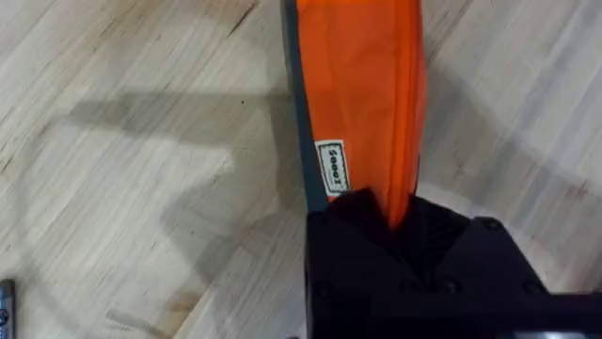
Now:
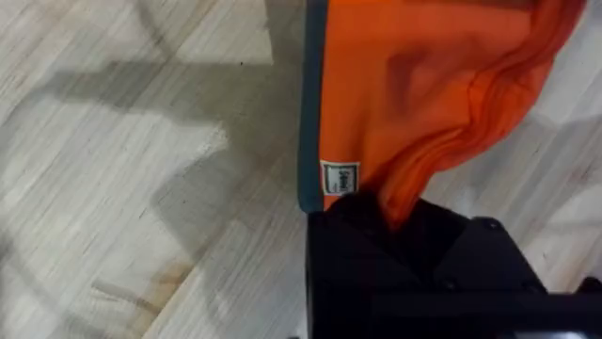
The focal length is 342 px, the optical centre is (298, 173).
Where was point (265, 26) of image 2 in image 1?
[264, 69]
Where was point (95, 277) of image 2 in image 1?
[110, 307]
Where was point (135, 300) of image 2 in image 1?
[148, 329]
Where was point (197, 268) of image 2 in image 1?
[205, 296]
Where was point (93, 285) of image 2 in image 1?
[108, 315]
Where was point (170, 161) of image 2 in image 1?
[179, 195]
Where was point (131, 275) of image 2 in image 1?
[143, 304]
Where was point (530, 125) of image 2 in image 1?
[521, 146]
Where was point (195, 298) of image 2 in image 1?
[204, 326]
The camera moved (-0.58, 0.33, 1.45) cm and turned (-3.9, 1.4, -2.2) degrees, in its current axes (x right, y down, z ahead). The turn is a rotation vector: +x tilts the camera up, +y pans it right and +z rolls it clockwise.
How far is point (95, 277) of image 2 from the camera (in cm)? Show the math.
In image 1: (110, 307)
Lens distortion: small
Corrected for the turn = (110, 307) rotated by (3.9, -1.4, 2.2) degrees = (99, 275)
Disparity in x = 99 - 95 = 4 px, too small to triangulate
Estimated depth ≈ 21.3 cm
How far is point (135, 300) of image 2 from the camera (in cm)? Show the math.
In image 1: (148, 329)
Lens distortion: small
Corrected for the turn = (148, 329) rotated by (3.9, -1.4, 2.2) degrees = (137, 297)
Disparity in y = 297 - 300 = -3 px, too small to triangulate
Estimated depth ≈ 22.1 cm
